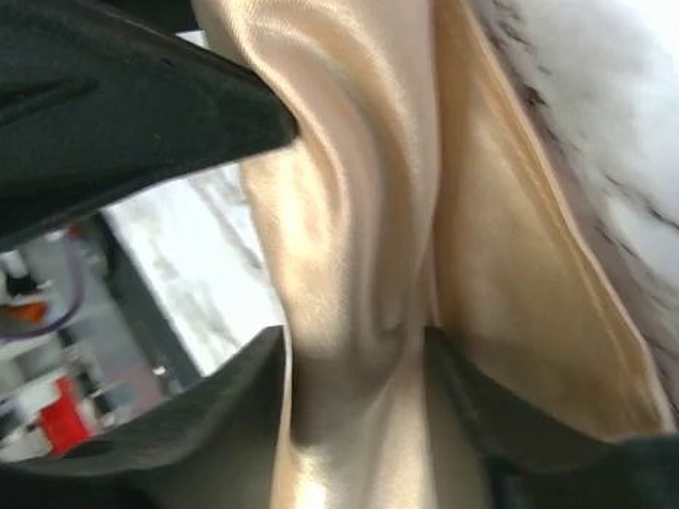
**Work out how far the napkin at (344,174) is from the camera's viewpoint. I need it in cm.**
Approximately 11.1 centimetres.

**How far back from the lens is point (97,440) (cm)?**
Approximately 8.2 centimetres.

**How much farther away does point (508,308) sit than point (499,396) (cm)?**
Approximately 3.2 centimetres.

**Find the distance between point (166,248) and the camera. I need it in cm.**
Approximately 32.5 centimetres.

